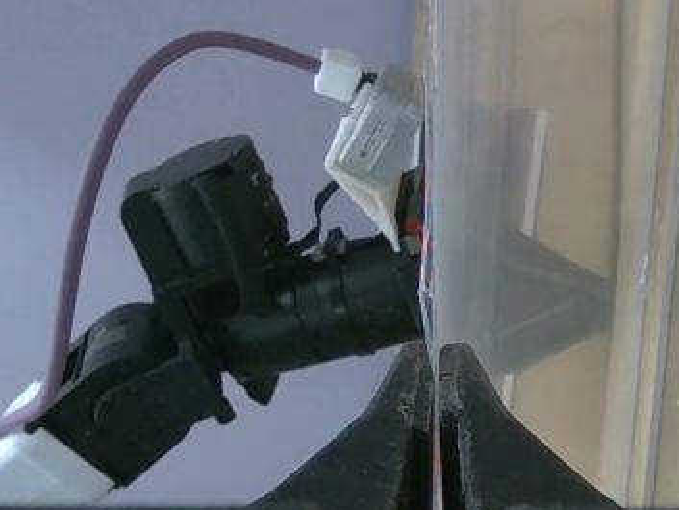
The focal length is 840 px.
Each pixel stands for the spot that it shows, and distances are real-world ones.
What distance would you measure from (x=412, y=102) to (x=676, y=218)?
13.9cm

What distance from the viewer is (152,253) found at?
0.40 meters

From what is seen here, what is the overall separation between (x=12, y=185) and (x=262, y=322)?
508mm

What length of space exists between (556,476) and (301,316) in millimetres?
327

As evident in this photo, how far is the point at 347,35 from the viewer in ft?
2.96

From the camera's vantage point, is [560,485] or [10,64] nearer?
[560,485]

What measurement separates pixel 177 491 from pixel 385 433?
0.79 m

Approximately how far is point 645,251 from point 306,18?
0.59m

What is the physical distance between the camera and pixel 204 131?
0.87 m

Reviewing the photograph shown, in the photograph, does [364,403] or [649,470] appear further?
[364,403]

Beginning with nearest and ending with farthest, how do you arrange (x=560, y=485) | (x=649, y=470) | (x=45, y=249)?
(x=560, y=485), (x=649, y=470), (x=45, y=249)

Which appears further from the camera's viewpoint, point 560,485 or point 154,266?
point 154,266

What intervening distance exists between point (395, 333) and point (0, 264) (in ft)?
1.78

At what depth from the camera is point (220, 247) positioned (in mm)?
400

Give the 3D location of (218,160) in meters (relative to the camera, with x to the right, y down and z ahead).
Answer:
(-0.054, -0.043, 0.392)

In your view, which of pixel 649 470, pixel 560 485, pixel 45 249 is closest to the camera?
pixel 560 485

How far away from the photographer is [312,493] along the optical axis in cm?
8.2

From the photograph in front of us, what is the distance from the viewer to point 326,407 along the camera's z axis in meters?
0.87

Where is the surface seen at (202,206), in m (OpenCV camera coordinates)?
(-0.061, -0.022, 0.393)

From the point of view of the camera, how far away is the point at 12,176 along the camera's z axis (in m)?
0.83

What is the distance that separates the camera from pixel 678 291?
1.243 ft

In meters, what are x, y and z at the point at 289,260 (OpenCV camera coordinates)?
(-0.023, 0.003, 0.416)

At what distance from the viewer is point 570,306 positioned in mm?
408
